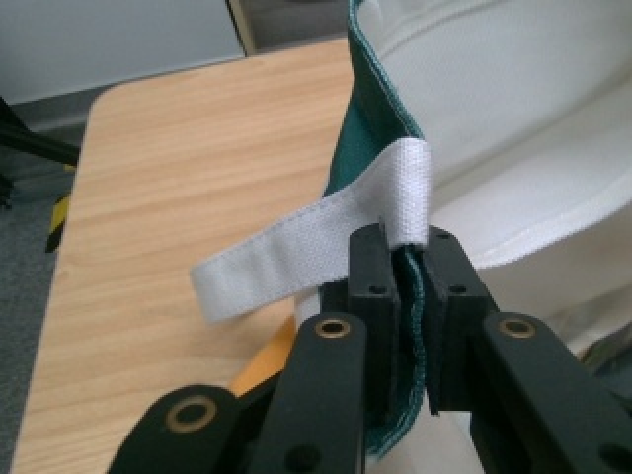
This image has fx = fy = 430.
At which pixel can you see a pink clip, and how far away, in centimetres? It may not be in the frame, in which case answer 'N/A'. N/A
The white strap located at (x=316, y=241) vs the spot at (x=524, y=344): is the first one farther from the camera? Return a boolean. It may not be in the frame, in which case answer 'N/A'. True
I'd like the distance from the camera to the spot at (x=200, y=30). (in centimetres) Along the camera's viewing axis, the spot at (x=200, y=30) is 123.4 cm out.
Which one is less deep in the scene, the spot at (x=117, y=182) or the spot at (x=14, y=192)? Between the spot at (x=117, y=182) and the spot at (x=14, y=192), the lens is nearest to the spot at (x=117, y=182).
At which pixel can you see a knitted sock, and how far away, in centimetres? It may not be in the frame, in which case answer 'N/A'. N/A
